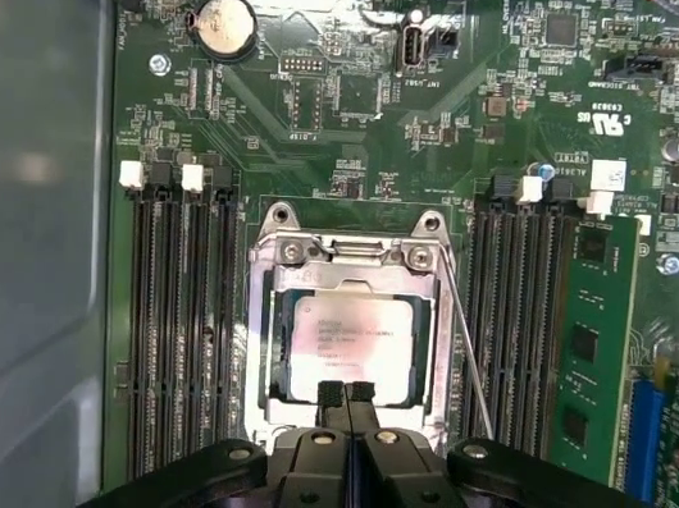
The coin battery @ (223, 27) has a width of 0.022 metres.
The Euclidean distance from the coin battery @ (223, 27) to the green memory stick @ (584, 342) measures 0.166 metres.
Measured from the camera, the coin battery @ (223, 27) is 0.177 metres away.
